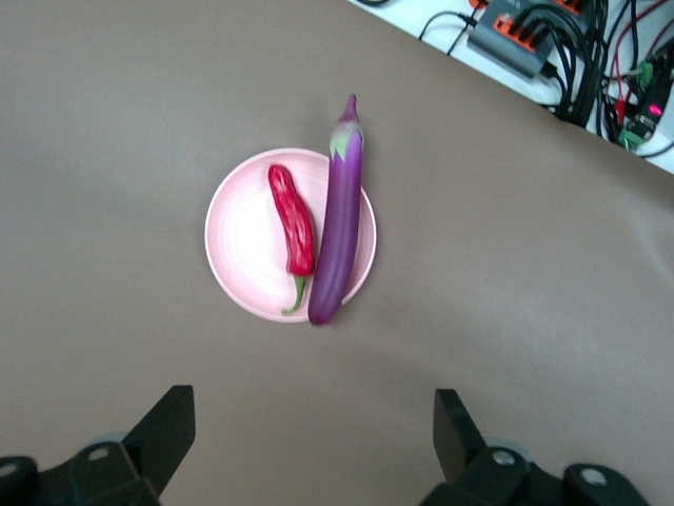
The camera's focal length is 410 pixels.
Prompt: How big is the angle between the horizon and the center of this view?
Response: 88°.

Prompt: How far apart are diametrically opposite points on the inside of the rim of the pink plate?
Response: 18.4 cm.

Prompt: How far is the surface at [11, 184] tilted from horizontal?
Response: 0°.

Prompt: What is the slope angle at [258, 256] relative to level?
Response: 1°.

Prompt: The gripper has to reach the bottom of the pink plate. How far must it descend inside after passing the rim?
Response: 1.7 cm.

